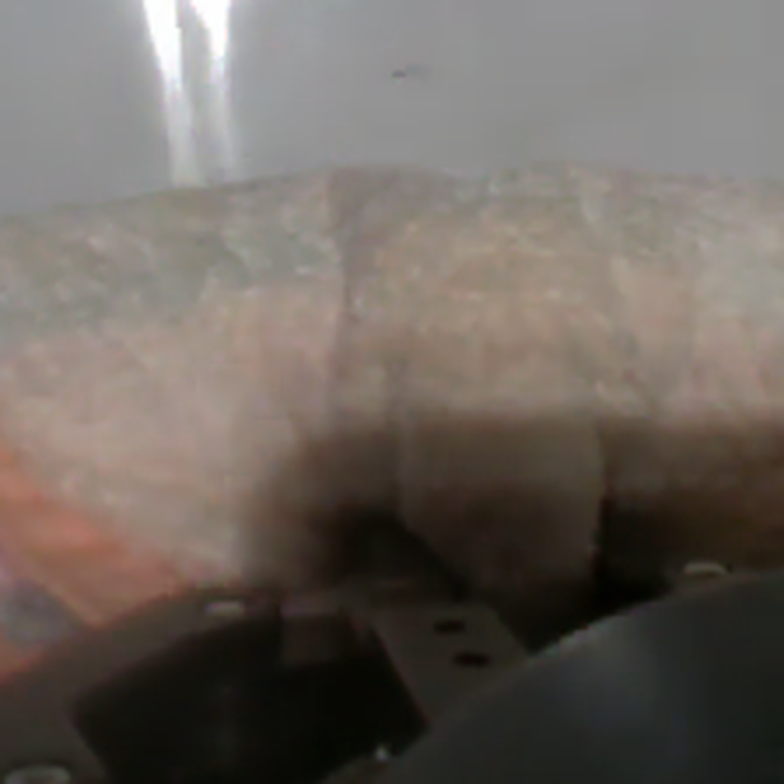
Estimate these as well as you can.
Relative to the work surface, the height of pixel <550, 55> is 0.0 centimetres.
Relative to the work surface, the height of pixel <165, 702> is 14.6 centimetres.
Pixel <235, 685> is 14.0 centimetres above the work surface.
